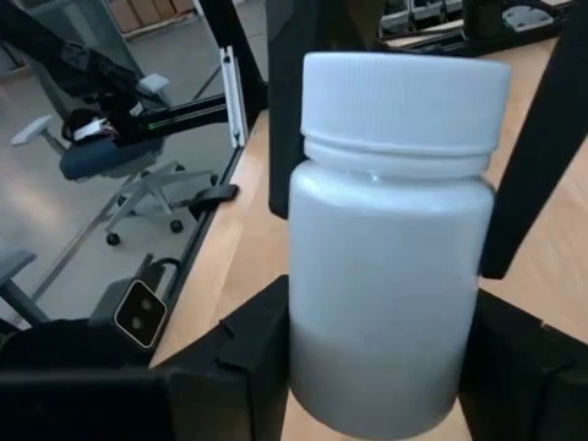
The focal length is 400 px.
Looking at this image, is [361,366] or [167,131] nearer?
[361,366]

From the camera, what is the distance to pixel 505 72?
0.206ft

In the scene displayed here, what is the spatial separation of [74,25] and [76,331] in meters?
1.764

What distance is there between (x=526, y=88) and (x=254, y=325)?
49.0cm

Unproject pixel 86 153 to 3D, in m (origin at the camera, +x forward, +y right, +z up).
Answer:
(1.891, -0.944, 0.305)

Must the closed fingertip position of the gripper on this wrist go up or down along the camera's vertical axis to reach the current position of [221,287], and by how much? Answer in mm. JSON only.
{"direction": "down", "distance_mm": 40}

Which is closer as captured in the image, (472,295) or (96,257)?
(472,295)

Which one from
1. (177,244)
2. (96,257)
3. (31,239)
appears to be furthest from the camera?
(31,239)

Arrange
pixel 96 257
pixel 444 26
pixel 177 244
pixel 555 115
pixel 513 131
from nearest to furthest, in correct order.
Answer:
1. pixel 555 115
2. pixel 513 131
3. pixel 444 26
4. pixel 177 244
5. pixel 96 257

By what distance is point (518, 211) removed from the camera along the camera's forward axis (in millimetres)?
66

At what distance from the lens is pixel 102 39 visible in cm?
195.3

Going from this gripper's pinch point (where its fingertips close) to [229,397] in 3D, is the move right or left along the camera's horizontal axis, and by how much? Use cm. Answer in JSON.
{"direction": "left", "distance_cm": 2.8}

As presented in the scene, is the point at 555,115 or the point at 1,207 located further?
the point at 1,207

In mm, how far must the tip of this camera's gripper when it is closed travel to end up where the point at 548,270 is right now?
214

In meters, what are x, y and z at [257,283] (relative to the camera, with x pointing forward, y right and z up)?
(0.345, -0.030, -0.054)

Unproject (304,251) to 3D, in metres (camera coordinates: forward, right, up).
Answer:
(0.075, 0.002, -0.006)

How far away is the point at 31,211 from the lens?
9.341 feet

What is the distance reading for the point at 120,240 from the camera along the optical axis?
2131 millimetres

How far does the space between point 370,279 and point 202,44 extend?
5529 millimetres

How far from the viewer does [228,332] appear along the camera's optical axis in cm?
7.1

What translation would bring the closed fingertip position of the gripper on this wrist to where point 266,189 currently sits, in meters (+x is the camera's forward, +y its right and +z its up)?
(0.351, -0.050, 0.054)

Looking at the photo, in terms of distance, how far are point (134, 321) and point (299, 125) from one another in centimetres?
27.8

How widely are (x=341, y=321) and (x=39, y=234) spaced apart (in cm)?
288.1

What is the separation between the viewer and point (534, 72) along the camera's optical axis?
461mm

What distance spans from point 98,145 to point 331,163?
2085 mm

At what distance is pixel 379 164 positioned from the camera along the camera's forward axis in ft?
0.211

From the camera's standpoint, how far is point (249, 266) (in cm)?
36.6
